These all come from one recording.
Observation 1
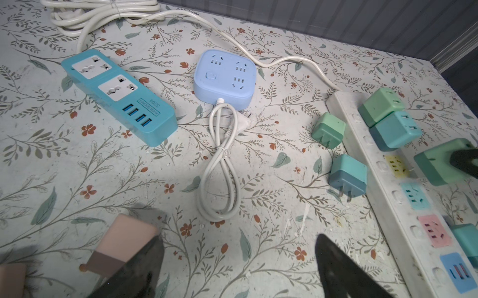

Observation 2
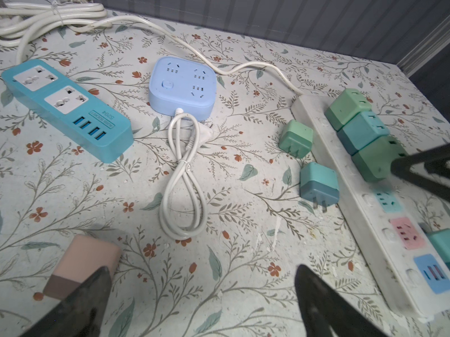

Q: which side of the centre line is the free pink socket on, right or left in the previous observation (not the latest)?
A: right
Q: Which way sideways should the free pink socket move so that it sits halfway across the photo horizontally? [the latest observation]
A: left
